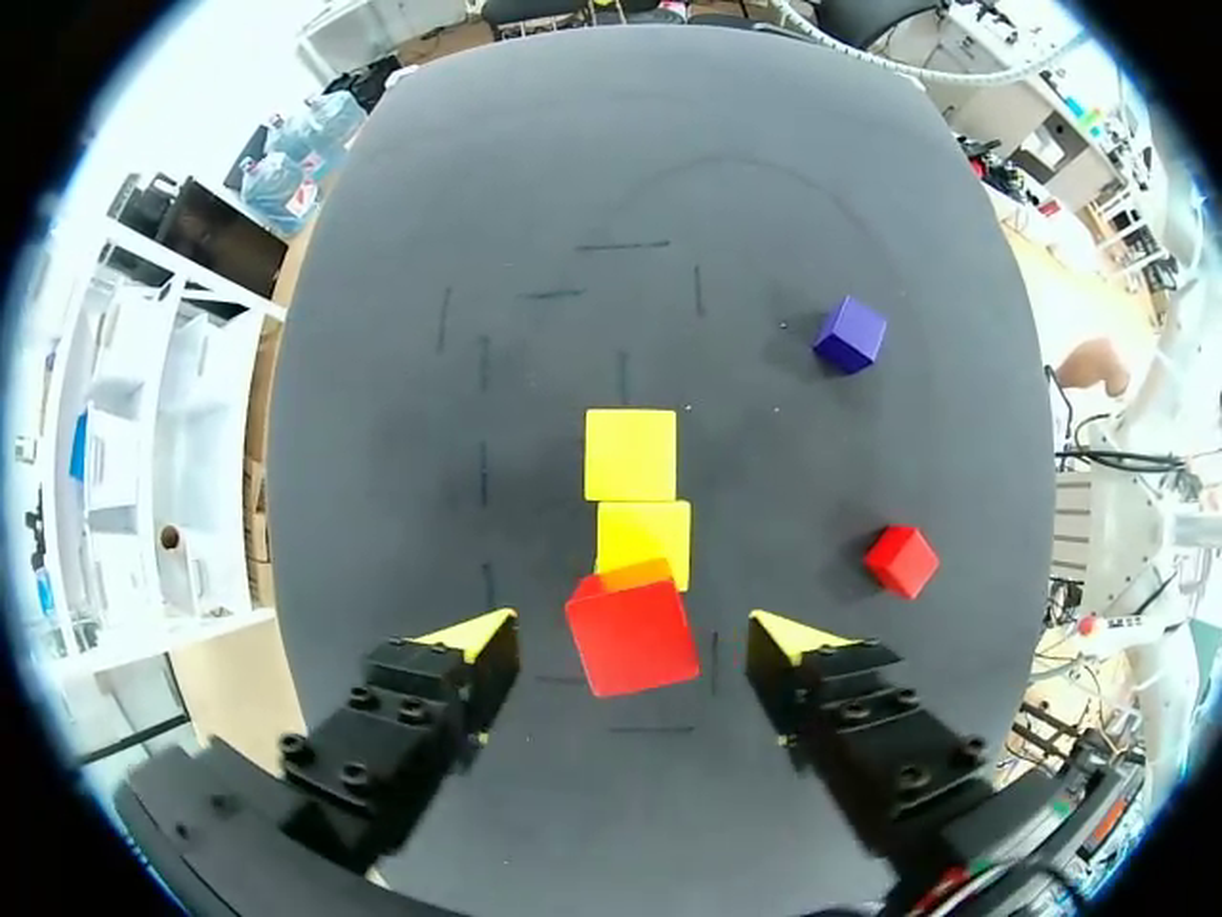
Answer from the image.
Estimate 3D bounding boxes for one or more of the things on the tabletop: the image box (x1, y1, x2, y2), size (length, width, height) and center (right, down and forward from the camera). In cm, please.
- purple cube: [811, 296, 888, 374], [3.6, 3.4, 3.1], [13.6, -7.1, 19.7] cm

